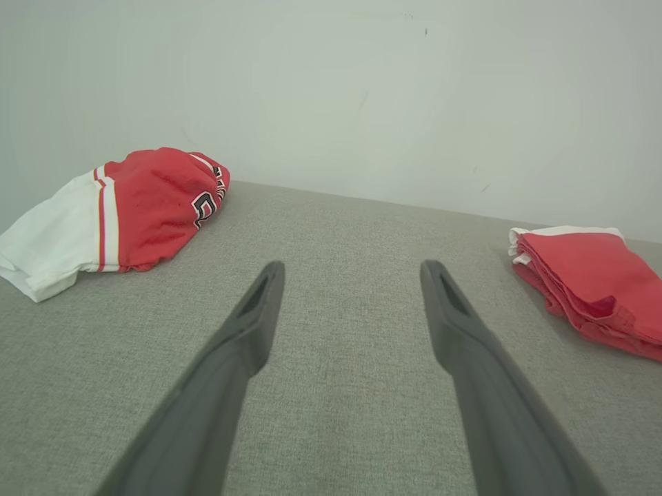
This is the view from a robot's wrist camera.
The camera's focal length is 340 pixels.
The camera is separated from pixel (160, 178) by 32.2 centimeters.
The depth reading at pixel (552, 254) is 31.6 centimeters.
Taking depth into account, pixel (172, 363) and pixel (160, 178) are 18.0 centimeters apart.
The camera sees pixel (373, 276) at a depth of 31.6 centimeters.
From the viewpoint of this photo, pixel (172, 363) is 22.6 centimeters away.
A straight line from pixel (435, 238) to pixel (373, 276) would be 12.6 centimeters long.
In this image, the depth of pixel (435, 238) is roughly 39.9 centimeters.
